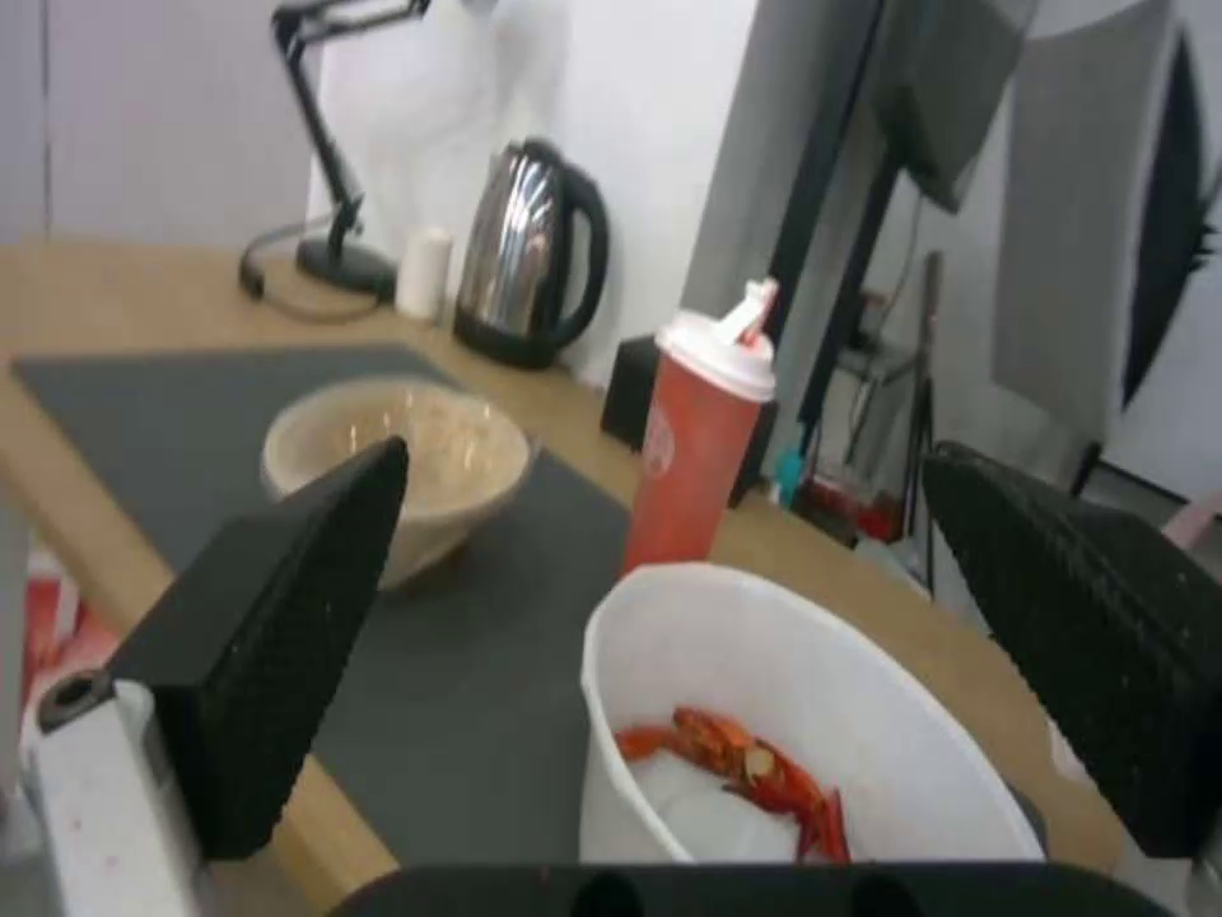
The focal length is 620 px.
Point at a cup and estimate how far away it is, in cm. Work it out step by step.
Location: (714, 383)
Opposite edges: (644, 440), (744, 455)
Size in pixels = sqrt((744 - 644)^2 + (455 - 440)^2) = 101 px
Physical size: about 7.1 cm
Distance from the camera = focal length * physical size / size in pixels = 620 * 7.1 / 101 = 43.6 cm
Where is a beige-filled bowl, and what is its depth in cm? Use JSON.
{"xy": [469, 454], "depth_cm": 53.2}
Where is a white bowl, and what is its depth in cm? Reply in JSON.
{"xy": [714, 638], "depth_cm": 40.3}
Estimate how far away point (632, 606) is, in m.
0.358
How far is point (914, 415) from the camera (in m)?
2.677
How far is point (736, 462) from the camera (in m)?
0.441
